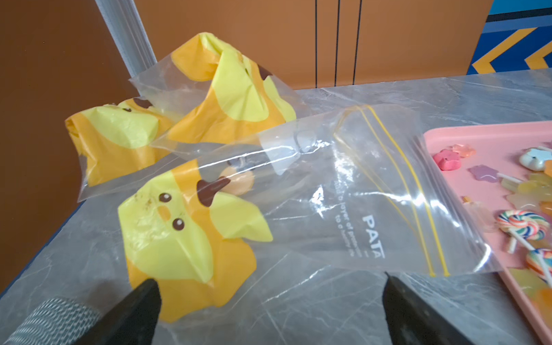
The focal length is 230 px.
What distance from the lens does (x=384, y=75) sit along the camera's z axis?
44.1 cm

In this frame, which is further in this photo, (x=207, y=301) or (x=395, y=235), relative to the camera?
(x=207, y=301)

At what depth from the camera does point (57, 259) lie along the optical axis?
21.8cm

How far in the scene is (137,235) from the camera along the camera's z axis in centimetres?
13.8

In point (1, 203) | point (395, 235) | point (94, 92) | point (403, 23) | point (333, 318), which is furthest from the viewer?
point (403, 23)

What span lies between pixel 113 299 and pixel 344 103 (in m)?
0.359

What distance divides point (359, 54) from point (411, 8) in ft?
0.318

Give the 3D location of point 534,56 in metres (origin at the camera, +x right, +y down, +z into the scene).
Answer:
(0.455, -0.193, 0.403)

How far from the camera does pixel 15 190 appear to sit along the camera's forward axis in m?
0.252

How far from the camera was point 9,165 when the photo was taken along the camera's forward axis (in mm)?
246

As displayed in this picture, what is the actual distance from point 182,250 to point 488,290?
0.204 m

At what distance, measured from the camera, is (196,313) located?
172 millimetres

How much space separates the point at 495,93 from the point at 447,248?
0.372m

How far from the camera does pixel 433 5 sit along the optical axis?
0.365 m

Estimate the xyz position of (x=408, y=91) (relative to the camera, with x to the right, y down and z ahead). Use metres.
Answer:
(0.218, -0.125, 0.376)

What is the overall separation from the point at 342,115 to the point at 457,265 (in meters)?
0.092

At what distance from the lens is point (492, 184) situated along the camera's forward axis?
0.725 ft

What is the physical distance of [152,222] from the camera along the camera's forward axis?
0.140 meters

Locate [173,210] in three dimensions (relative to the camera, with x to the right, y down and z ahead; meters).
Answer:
(-0.064, 0.022, 0.145)

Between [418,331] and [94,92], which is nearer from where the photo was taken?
[418,331]

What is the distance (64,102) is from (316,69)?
0.404 m

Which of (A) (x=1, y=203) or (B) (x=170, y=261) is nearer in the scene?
(B) (x=170, y=261)

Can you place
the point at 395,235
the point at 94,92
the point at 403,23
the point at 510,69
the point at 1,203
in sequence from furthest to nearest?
the point at 510,69 > the point at 403,23 > the point at 94,92 > the point at 1,203 > the point at 395,235
